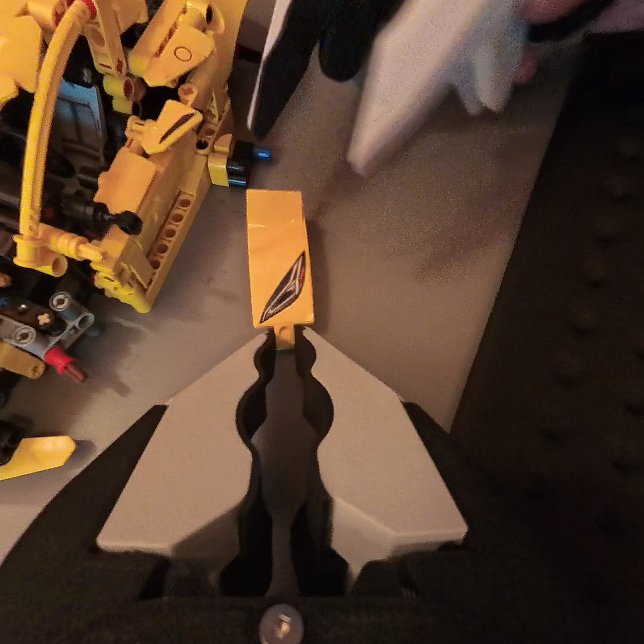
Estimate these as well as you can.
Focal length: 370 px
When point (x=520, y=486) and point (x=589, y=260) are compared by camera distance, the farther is point (x=589, y=260).
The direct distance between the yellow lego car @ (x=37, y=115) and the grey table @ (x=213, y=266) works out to 0.074 metres.
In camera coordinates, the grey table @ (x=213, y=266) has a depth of 0.164 metres.
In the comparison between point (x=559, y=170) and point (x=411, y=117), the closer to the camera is point (x=411, y=117).
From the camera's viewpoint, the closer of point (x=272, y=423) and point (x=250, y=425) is point (x=250, y=425).
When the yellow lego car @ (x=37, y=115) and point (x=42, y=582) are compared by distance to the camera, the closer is point (x=42, y=582).
